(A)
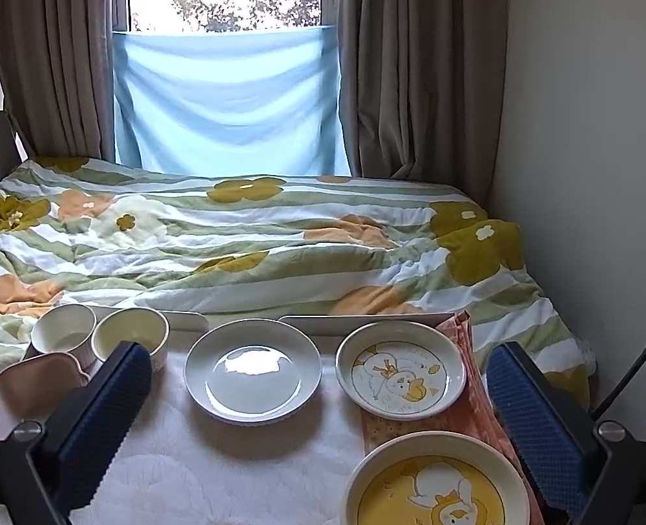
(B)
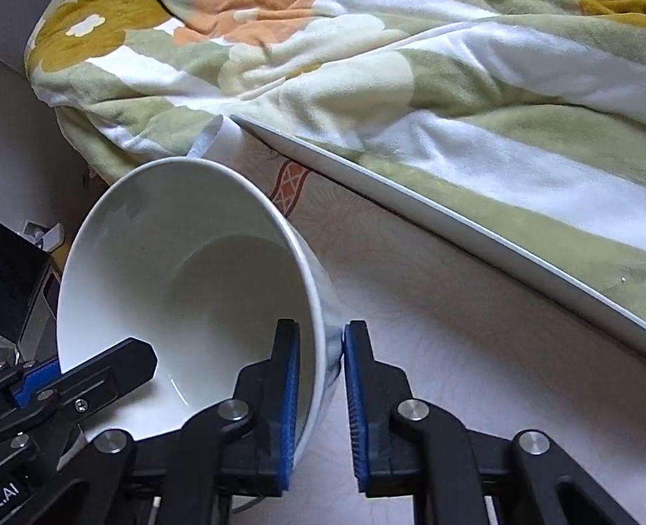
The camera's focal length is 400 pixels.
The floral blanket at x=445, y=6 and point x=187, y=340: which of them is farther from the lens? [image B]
the floral blanket at x=445, y=6
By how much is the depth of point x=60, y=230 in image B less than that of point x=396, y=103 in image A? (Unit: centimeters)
59.7 cm
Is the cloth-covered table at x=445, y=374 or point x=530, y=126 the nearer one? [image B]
the cloth-covered table at x=445, y=374
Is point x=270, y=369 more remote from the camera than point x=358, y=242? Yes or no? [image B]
no
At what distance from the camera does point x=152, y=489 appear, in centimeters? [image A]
roughly 34.5 cm
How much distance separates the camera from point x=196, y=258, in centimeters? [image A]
roughly 99.2 cm
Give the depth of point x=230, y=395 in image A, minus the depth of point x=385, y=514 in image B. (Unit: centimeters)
31.9 cm
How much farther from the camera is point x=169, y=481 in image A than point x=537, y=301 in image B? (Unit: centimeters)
21.7 cm
